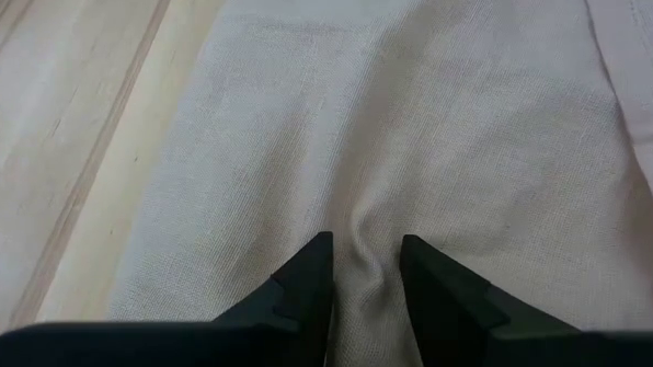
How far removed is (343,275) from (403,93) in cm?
6.4

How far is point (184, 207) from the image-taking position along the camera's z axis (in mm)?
122

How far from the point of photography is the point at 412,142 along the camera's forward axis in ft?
0.378

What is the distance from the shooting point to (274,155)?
0.393 feet

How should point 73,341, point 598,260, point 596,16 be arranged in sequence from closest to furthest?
1. point 73,341
2. point 598,260
3. point 596,16

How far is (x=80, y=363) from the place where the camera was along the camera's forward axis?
0.036 metres

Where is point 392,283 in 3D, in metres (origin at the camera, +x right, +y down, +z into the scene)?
(0.020, 0.029, 0.103)

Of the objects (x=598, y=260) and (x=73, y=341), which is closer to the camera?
(x=73, y=341)

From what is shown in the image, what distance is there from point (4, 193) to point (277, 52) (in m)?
0.122

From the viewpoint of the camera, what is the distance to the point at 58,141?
0.479 feet

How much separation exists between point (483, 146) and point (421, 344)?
63 mm

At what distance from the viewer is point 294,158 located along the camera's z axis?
11.9cm

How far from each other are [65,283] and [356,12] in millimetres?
145

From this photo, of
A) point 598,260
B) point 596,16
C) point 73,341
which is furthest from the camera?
point 596,16

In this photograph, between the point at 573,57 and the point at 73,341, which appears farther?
the point at 573,57

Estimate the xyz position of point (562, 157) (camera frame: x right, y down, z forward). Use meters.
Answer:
(0.073, -0.008, 0.106)

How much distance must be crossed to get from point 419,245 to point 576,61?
0.276 ft

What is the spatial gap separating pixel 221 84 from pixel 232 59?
11 mm

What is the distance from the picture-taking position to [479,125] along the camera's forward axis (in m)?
0.113

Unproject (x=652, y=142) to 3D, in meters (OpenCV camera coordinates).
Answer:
(0.098, -0.012, 0.103)

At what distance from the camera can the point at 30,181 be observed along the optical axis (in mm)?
143

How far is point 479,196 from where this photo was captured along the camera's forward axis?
4.20 inches
